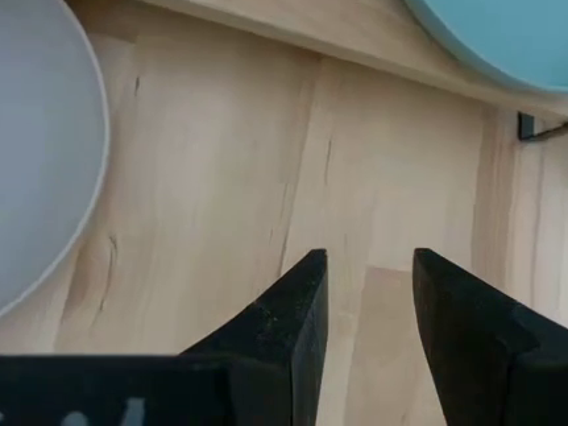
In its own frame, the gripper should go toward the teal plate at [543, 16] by ten centimetres right and six centimetres up.
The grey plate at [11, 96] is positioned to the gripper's left.
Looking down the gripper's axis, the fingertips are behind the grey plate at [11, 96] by nine centimetres.
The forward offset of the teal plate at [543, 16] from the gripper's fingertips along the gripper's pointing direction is sixteen centimetres.
